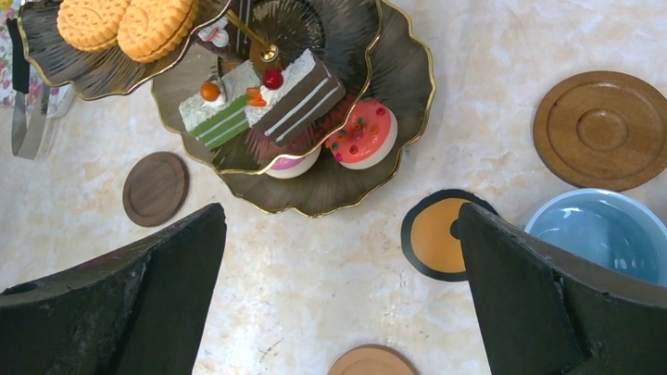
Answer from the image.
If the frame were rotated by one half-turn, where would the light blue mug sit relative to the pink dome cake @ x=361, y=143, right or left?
left

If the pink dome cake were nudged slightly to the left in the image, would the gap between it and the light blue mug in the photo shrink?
no

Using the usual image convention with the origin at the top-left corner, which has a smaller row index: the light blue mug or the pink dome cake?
the pink dome cake

